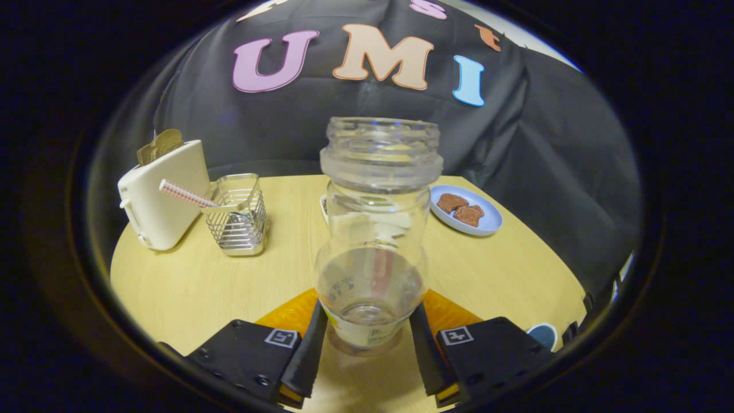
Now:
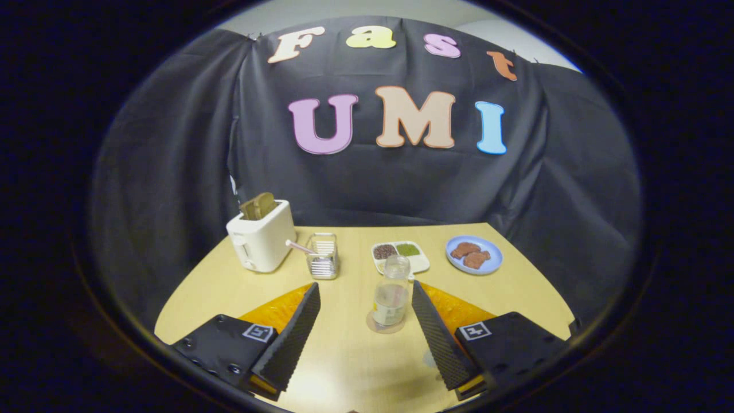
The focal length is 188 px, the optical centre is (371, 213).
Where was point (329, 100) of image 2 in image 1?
[284, 37]
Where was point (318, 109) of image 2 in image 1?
[268, 47]
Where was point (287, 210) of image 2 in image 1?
[195, 152]
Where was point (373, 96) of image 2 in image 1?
[338, 31]
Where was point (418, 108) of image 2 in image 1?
[391, 46]
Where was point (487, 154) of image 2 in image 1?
[463, 104]
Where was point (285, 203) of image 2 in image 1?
[195, 142]
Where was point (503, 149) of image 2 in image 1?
[481, 102]
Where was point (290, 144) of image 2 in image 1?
[226, 87]
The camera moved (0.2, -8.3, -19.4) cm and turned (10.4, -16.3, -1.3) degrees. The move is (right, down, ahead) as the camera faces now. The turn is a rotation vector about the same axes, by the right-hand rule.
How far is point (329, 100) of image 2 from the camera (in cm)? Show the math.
Match in image 1: (284, 37)
Lens distortion: too large to triangulate
Depth by eye: about 63.4 cm
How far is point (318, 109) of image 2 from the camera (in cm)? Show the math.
Match in image 1: (268, 47)
Lens distortion: too large to triangulate
Depth by eye: about 65.2 cm
